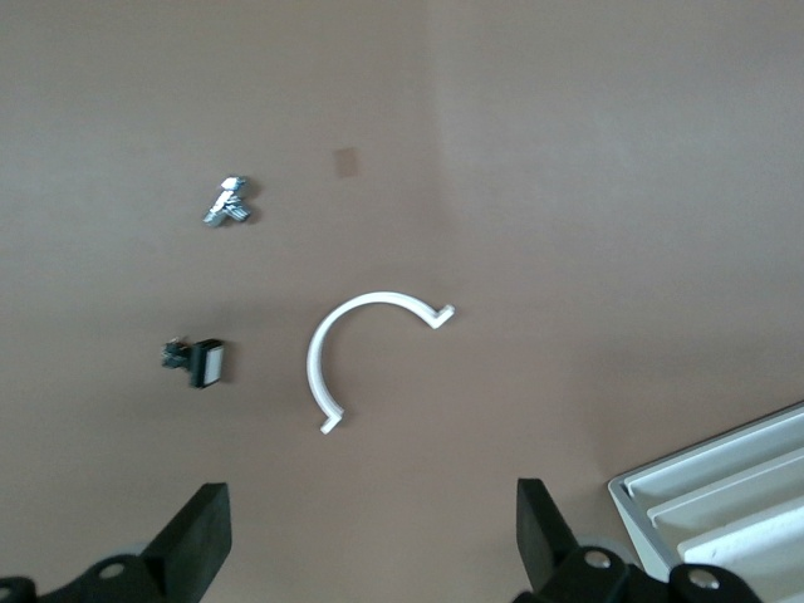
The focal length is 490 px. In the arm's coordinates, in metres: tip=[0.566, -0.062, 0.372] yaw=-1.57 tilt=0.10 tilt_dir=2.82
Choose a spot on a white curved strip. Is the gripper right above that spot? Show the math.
White curved strip: pixel (417, 307)
Spot straight below the gripper: (407, 303)
Error right in the picture ≈ 0.012 m
Error up in the picture ≈ -0.004 m
Picture right, in the arm's axes = (cos(yaw), sin(yaw)) = (cos(-1.57), sin(-1.57)) = (0.001, -1.000)
Picture up, in the arm's axes = (-sin(yaw), cos(yaw)) = (1.000, 0.001)
Move = error right × picture right + error up × picture up = 0.012 × (0.001, -1.000) + (-0.004) × (1.000, 0.001) = (-0.004, -0.012) m
Target = tip + move = (0.566, -0.062) + (-0.004, -0.012) = (0.562, -0.074) m
Distance to move = √((-0.004)² + (-0.012)²) = 0.013 m
Lined up (within 0.02 m)? 0.013 < 0.02, so yes
